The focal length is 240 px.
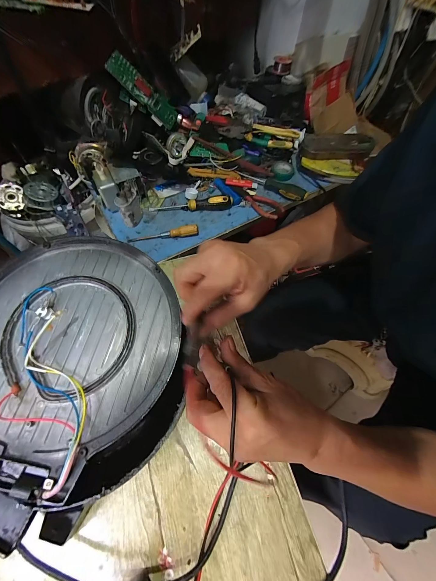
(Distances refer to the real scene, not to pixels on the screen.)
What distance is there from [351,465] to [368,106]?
4.145ft

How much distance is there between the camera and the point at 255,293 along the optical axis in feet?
0.881

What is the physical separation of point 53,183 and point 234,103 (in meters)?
0.619

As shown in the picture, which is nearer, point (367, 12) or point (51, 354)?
point (51, 354)

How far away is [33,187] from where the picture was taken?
675mm

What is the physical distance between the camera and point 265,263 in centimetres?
27.2

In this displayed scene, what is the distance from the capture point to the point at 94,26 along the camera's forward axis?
1.643ft

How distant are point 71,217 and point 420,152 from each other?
788 millimetres

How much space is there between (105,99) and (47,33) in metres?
0.158

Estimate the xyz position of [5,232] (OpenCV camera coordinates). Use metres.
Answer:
(-0.726, -0.201, 0.838)

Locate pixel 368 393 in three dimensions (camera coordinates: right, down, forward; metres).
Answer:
(0.501, 0.339, 0.816)

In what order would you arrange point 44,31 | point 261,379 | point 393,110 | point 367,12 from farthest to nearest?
point 393,110 → point 367,12 → point 44,31 → point 261,379

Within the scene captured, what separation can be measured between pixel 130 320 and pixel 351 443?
0.983 feet

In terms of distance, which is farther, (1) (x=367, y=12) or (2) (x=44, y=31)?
(1) (x=367, y=12)

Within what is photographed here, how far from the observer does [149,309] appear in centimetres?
37.0

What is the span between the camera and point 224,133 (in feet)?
2.237

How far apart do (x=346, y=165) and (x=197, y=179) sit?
0.400 meters

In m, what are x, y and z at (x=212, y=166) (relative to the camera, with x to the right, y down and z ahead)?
(-0.015, -0.333, 0.645)

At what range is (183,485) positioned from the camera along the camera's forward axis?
1.137ft

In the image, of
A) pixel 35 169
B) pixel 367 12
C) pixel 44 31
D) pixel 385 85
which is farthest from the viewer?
pixel 385 85

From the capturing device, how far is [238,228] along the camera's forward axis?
0.574m

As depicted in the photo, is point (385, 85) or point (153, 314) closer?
point (153, 314)

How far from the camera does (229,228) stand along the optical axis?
56.7 cm
